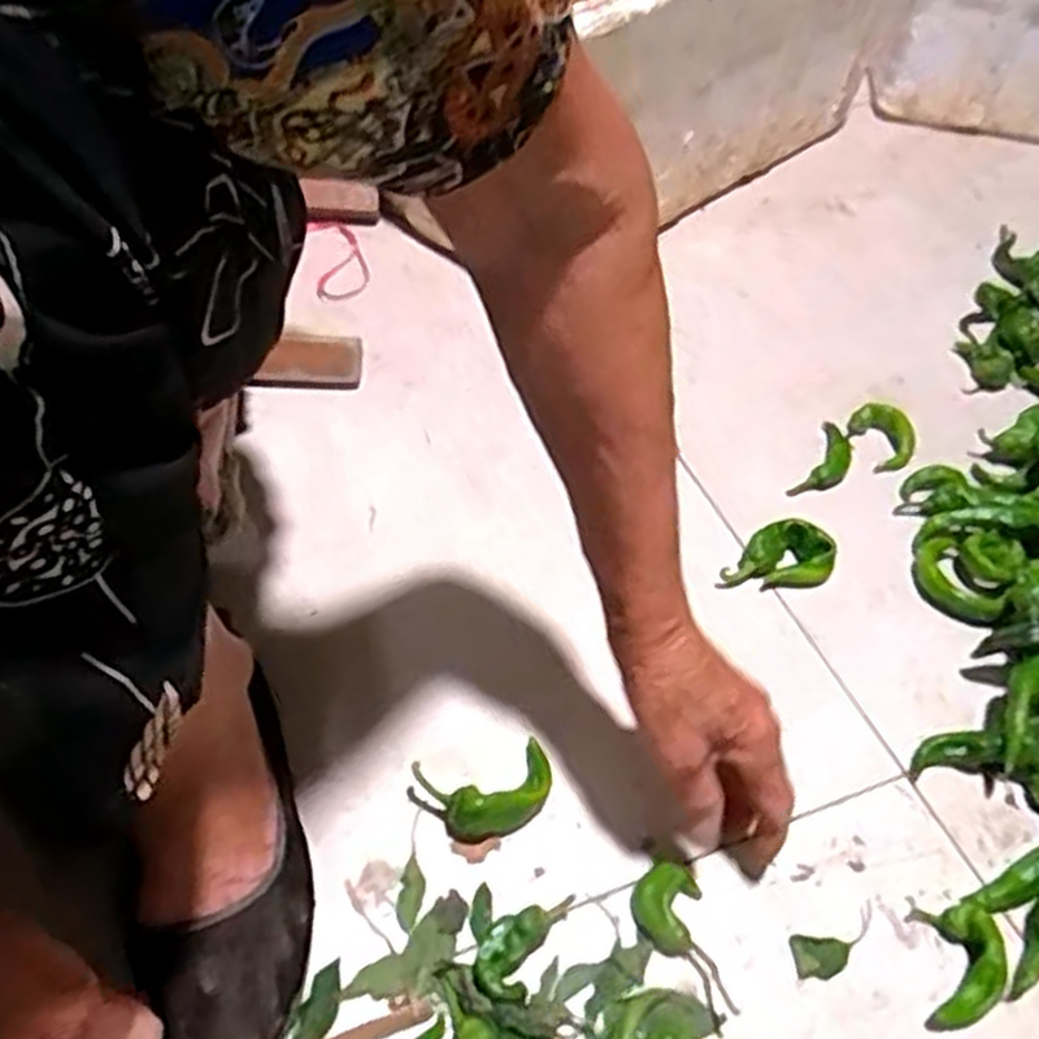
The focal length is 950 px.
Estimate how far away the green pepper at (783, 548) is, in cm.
67.1
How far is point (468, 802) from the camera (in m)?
0.531
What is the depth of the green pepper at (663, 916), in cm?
51.1
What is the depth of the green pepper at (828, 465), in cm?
75.6
